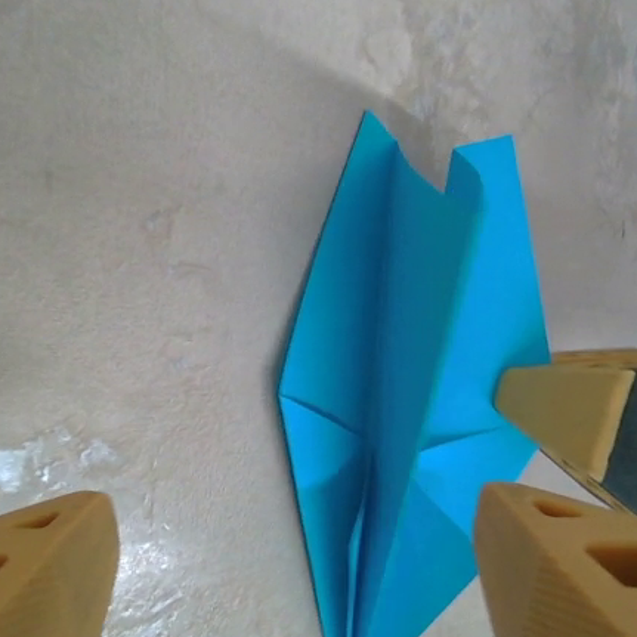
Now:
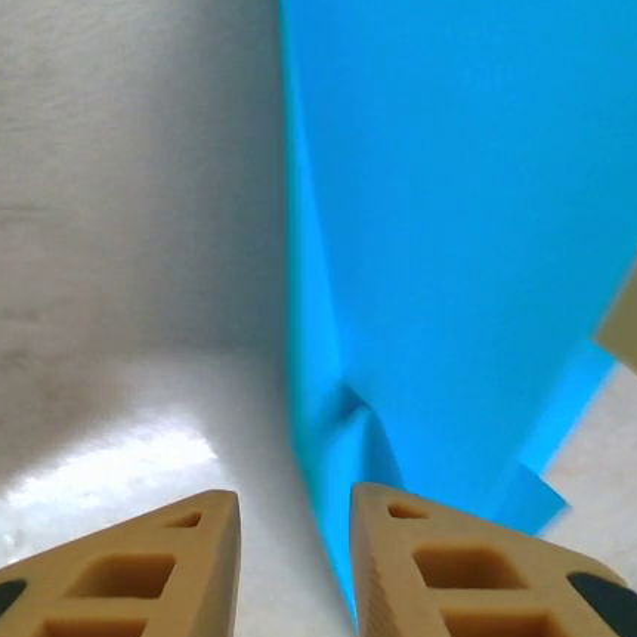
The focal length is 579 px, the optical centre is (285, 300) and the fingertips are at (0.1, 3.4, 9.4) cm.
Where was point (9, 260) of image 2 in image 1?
[184, 297]
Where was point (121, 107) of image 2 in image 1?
[255, 212]
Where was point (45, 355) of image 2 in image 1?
[190, 363]
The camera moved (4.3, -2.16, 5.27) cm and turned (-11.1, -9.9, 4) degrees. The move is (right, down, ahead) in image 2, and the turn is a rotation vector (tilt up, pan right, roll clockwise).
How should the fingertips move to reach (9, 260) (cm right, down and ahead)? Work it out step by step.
Same point in image 1: (184, 297)
Lens distortion: small
Without the rotation = (184, 297) rotated by (11.1, 9.9, -4) degrees = (280, 188)
Shift in x = 280 − 9 = 271 px
Pixels from centre = 280 − 285 = -5 px
Depth = (focal length × move right − pixels from centre × move ahead) / shift = (579 × 4.3 − (-5) × 5.27) / 271 = (2489.7 − (-26.35)) / 271 = 2516.05 / 271 = 9.3 cm
Right of the camera = (x − centre x) × depth / focal length = (9 − 285) × 9.3 / 579 = -4.4 cm
Down from the camera = (y − centre y) × depth / focal length = (260 − 300) × 9.3 / 579 = -0.6 cm
From the fingertips = (right, down, depth) − fingertips = (-4.4, -0.6, 9.3) − (0.1, 3.4, 9.4) = (-4.5, -4.0, -0.1) cm
If I closed now, would that point be between the fingertips? no
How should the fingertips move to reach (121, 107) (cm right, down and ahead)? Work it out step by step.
Same point in image 1: (255, 212)
Lens distortion: small
Without the rotation = (255, 212) rotated by (11.1, 9.9, -4) degrees = (346, 90)
Shift in x = 346 − 121 = 225 px
Pixels from centre = 346 − 285 = 61 px
Depth = (focal length × move right − pixels from centre × move ahead) / shift = (579 × 4.3 − 61 × 5.27) / 225 = (2489.7 − 321.47) / 225 = 2168.23 / 225 = 9.6 cm
Right of the camera = (x − centre x) × depth / focal length = (121 − 285) × 9.6 / 579 = -2.7 cm
Down from the camera = (y − centre y) × depth / focal length = (107 − 300) × 9.6 / 579 = -3.2 cm
From the fingertips = (right, down, depth) − fingertips = (-2.7, -3.2, 9.6) − (0.1, 3.4, 9.4) = (-2.8, -6.6, 0.2) cm
If I closed now, would that point be between the fingertips? no
